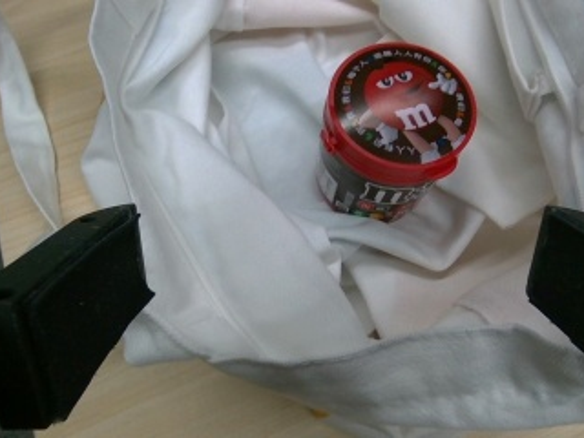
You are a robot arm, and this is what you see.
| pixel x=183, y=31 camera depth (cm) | 22 |
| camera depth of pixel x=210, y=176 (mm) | 184 |
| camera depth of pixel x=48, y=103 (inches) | 11 |
